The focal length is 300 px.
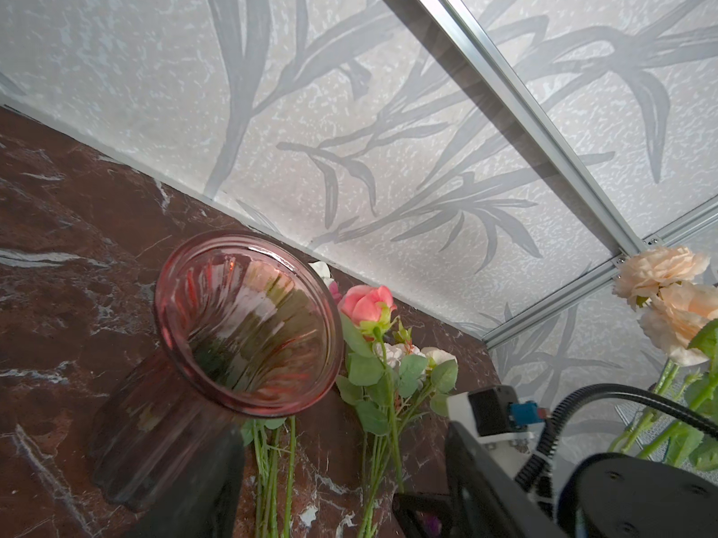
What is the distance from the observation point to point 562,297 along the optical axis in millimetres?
791

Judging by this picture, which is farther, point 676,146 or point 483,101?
point 676,146

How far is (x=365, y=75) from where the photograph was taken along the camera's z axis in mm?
419

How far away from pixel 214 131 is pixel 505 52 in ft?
1.39

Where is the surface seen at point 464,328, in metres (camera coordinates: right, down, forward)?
(0.295, 0.157, 0.873)

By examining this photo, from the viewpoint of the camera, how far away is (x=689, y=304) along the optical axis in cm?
28.3

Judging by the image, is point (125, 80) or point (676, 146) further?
point (676, 146)

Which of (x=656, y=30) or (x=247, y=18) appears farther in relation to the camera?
(x=656, y=30)

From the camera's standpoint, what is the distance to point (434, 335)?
69.8 centimetres

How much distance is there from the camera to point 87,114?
39.8cm

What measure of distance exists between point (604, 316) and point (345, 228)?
635 mm

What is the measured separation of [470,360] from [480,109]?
513 millimetres

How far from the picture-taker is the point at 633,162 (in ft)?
1.87

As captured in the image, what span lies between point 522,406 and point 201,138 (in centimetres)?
50.0

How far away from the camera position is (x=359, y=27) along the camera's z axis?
0.38 m

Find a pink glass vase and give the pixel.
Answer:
[247,321]

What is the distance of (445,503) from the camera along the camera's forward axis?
0.23 meters

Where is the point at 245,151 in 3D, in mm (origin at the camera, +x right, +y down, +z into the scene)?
(-179, -172, 465)
